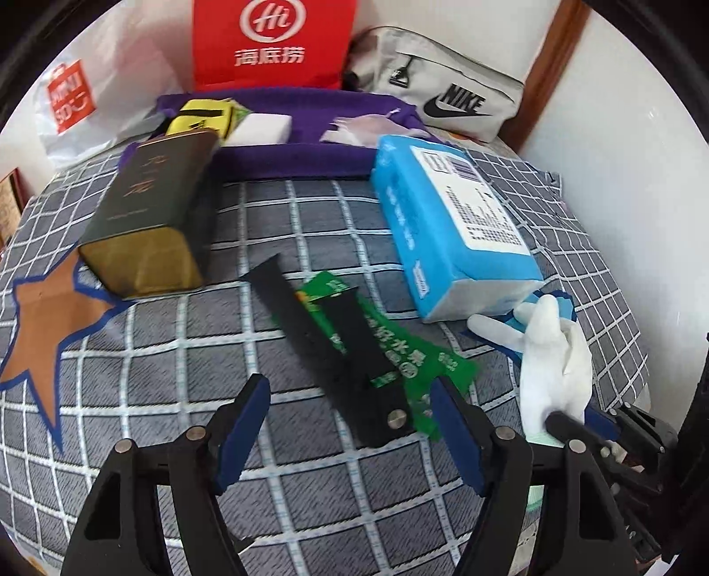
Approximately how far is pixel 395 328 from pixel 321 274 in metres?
0.062

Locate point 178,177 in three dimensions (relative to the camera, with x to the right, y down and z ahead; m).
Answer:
(-0.103, -0.078, 0.126)

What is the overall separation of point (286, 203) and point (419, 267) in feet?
0.405

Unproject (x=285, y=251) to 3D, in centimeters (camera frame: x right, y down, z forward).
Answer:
(-4.6, -4.1, 18.8)

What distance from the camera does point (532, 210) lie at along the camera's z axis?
316 millimetres

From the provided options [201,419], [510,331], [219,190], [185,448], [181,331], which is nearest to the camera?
[185,448]

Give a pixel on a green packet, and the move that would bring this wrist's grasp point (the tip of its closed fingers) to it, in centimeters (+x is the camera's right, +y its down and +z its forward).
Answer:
(390, 341), offset (2.5, -1.4, 3.2)

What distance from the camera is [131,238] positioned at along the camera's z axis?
0.345 ft

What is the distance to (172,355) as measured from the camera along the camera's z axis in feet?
0.445

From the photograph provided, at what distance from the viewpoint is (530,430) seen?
140mm

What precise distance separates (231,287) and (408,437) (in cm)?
14.3

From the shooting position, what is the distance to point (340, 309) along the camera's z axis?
168 millimetres

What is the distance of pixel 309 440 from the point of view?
131 mm

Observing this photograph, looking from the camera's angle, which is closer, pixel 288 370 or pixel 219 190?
pixel 288 370

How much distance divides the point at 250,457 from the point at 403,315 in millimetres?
129

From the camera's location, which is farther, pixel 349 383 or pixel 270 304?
pixel 270 304

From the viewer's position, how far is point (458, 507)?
122 millimetres

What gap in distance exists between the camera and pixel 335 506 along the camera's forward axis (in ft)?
0.380
